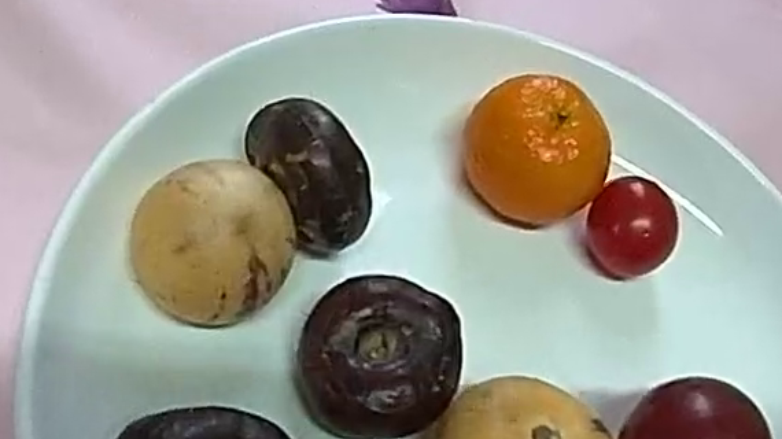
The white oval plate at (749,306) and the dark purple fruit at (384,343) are 5 in apart.
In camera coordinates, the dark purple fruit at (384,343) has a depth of 8 in.
